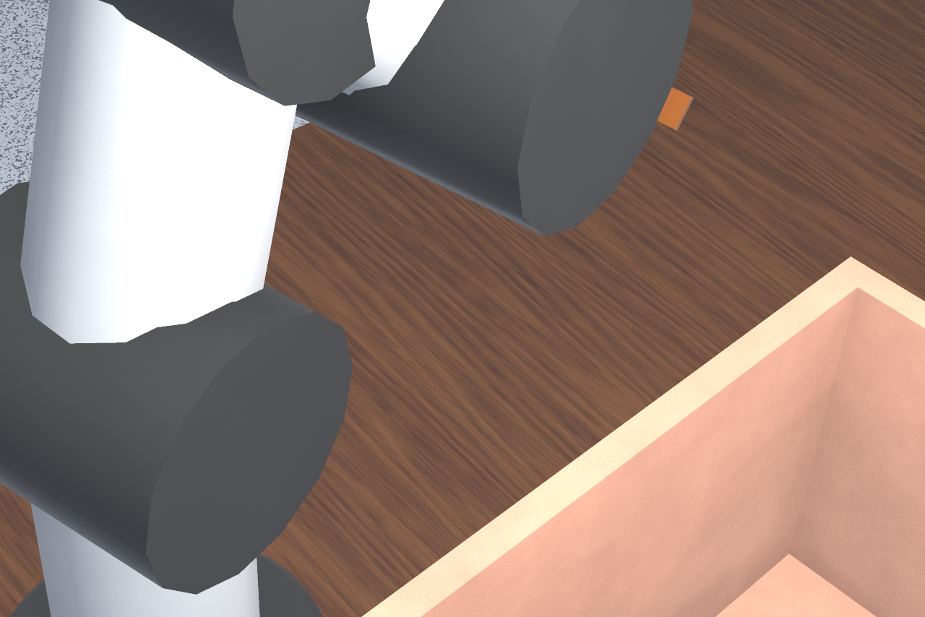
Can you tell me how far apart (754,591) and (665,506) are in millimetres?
143

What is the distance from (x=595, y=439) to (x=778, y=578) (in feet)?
0.386

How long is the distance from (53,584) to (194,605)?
0.177 ft

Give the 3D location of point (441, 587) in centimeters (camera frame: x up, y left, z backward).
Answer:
(-9.4, 0.7, -60.4)

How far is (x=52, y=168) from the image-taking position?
1.851 feet

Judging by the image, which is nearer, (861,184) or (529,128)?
(529,128)

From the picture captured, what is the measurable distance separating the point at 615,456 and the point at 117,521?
18.2 cm

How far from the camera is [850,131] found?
108.8 cm

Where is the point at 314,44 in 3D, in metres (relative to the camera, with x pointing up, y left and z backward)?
(0.078, 0.043, -0.531)

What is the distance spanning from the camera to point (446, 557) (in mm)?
614

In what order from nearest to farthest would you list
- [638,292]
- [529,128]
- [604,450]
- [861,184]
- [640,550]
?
[529,128] → [604,450] → [640,550] → [638,292] → [861,184]

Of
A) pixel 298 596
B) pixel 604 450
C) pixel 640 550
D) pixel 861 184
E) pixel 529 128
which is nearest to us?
pixel 529 128

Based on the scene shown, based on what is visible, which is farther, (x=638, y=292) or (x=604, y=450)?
(x=638, y=292)

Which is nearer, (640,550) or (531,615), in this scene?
(531,615)

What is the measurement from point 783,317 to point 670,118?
0.393 ft

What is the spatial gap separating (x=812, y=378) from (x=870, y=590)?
0.124 meters

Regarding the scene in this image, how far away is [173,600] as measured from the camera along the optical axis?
656mm

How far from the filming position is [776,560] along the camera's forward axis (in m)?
0.831

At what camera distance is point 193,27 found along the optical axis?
0.508 m

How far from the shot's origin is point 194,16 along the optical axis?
19.82 inches

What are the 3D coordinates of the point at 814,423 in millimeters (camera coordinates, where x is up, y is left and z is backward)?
(-49, -150, -771)

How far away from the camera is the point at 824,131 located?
1.087 metres

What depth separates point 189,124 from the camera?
0.544 meters
